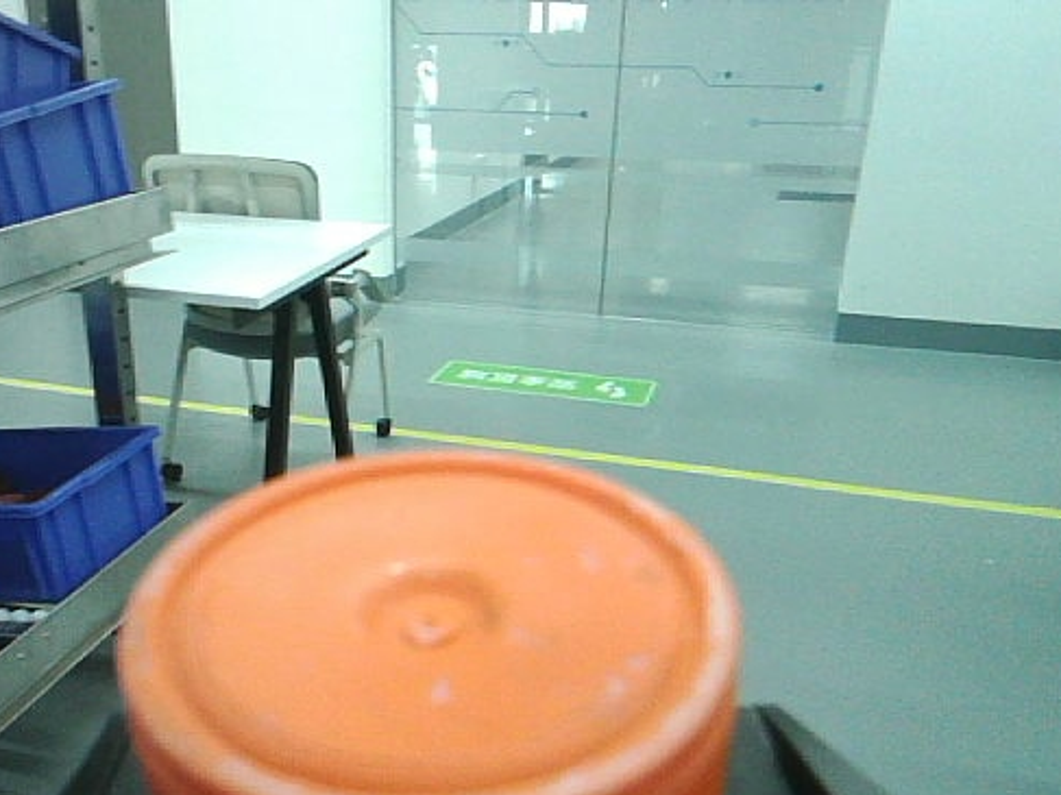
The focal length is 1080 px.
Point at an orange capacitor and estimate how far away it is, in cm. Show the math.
Position in the image: (425, 741)
Opposite edges: (138, 748), (728, 748)
Size in the image = 728 − 138 = 590 px
Physical size ≈ 4.1 cm
Distance from the camera = focal length × physical size / size in the image = 1080 × 4.1 / 590 = 7.5 cm
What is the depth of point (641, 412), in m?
3.708
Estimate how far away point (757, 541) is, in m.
2.784
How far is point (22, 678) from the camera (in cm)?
135.1
